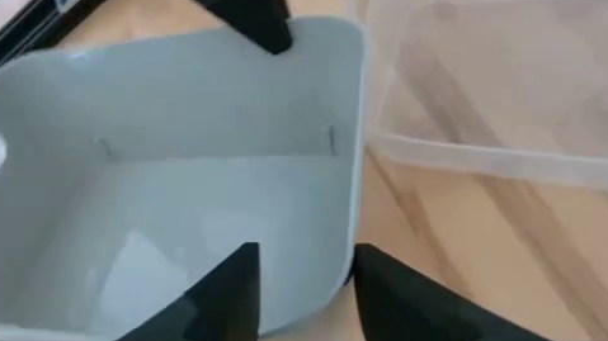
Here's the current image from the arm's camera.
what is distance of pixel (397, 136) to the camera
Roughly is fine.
~29 centimeters.
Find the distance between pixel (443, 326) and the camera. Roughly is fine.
~6 centimeters.
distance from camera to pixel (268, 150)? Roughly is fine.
~22 centimeters.
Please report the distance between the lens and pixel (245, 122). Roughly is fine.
~21 centimeters.
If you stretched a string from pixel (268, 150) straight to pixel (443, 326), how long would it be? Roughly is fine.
~16 centimeters.
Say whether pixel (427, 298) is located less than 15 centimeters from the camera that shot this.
Yes.
